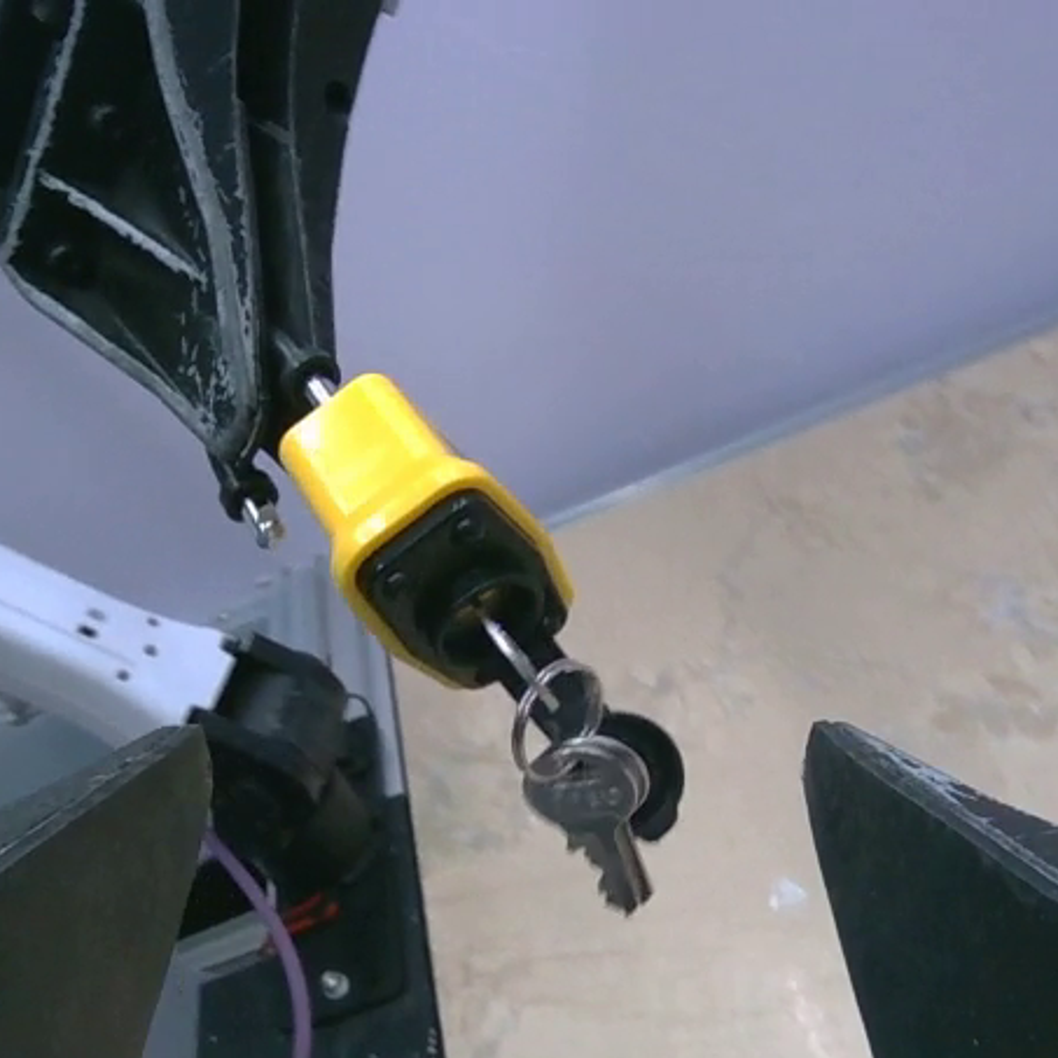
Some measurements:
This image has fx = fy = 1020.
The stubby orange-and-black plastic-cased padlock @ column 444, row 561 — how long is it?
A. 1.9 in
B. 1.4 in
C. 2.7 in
A. 1.9 in
